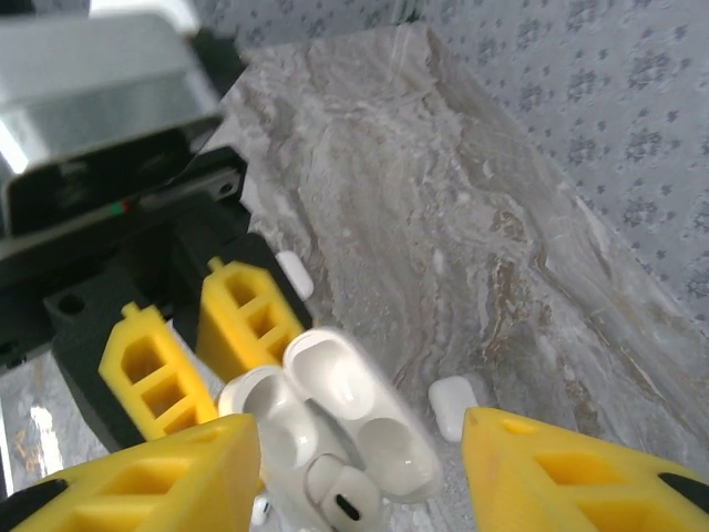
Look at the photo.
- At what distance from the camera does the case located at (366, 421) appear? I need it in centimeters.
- ~12.0 cm
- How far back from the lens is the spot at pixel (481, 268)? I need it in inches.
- ~20.5 in
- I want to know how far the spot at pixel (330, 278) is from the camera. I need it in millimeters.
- ~482 mm
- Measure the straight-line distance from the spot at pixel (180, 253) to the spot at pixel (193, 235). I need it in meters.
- ~0.007 m
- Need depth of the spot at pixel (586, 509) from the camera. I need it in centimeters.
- ~5.8 cm
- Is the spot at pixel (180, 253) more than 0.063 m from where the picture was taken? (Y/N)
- Y
